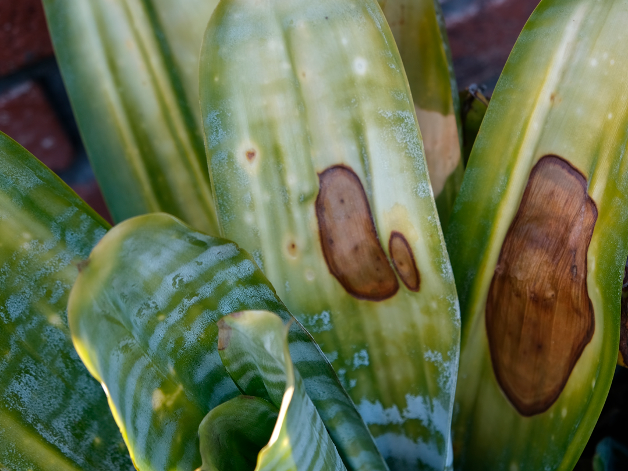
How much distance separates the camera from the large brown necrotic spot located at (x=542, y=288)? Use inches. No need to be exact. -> 12 in.
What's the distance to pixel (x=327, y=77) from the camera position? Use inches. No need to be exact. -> 11 in.
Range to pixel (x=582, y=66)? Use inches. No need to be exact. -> 12 in.
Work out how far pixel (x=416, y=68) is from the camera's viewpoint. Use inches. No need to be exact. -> 14 in.
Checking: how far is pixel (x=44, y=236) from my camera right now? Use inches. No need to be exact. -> 11 in.
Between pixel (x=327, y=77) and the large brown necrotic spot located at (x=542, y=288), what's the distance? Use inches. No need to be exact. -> 4 in.
